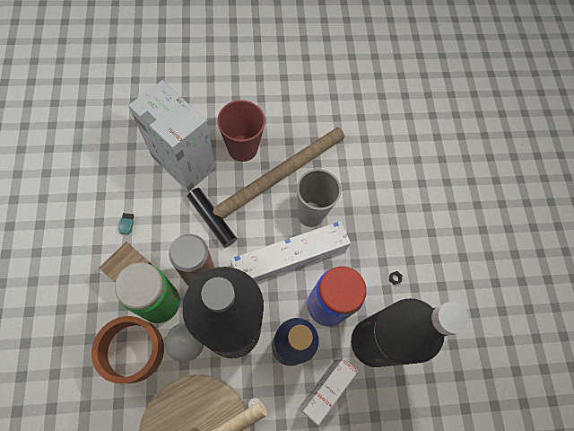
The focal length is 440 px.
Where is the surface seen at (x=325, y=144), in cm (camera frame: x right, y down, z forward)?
(6.8, -12.8, 79.9)

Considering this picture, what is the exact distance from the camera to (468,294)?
0.746m

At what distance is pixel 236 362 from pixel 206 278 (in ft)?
0.889

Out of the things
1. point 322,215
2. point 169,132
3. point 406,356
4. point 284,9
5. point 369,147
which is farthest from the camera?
point 284,9

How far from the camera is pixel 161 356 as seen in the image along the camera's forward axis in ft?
2.199

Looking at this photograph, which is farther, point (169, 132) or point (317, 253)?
point (317, 253)

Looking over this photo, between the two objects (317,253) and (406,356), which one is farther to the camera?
(317,253)

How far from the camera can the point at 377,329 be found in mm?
556

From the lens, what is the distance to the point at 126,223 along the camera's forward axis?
73.8 cm

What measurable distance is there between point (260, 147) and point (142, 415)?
0.476 metres

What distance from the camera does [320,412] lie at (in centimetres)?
59.9

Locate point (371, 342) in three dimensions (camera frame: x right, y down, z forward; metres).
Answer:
(0.111, 0.167, 0.585)

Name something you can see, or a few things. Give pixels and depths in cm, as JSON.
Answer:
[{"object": "jar", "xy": [147, 293], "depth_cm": 57.1}, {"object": "bottle", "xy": [406, 332], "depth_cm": 49.6}, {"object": "hammer", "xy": [256, 188], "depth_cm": 76.0}]

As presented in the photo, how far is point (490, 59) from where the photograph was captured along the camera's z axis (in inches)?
36.32

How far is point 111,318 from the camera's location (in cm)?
69.3

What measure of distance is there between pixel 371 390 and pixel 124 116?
2.089 feet

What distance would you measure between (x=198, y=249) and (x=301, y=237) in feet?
0.609

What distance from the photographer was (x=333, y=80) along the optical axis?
34.54 inches
